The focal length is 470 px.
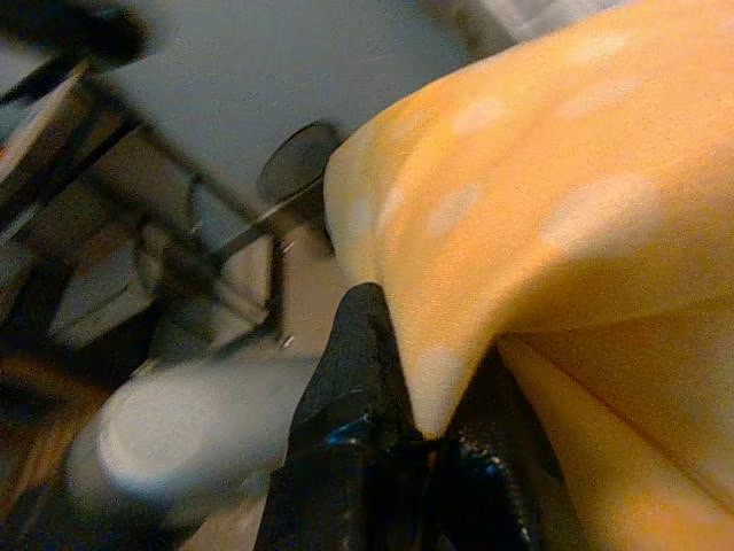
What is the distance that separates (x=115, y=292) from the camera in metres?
1.088

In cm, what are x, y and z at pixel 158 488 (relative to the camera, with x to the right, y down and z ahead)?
(-12.5, 13.1, 27.9)

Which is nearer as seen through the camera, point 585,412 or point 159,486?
point 585,412

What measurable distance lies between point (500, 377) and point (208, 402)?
0.285 m

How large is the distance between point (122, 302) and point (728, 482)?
3.991ft

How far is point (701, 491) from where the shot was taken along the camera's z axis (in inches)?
2.83

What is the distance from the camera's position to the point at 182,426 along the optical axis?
29.3 centimetres

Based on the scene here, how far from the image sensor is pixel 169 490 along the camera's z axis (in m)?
0.283

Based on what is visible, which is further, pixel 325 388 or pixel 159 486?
pixel 159 486

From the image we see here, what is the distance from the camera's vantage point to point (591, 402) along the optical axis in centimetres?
7.5

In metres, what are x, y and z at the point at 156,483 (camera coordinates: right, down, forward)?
(-0.126, 0.128, 0.278)

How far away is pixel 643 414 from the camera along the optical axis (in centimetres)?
7.6

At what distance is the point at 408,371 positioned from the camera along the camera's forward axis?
6.3 centimetres

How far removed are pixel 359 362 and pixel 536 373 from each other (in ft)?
0.095

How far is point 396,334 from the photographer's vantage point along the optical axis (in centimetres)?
6.9

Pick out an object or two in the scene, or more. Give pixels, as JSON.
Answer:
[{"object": "yellow cloth", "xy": [539, 219]}]

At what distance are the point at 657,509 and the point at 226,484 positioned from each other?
0.947 feet

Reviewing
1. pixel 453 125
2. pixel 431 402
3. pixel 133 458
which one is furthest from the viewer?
pixel 133 458
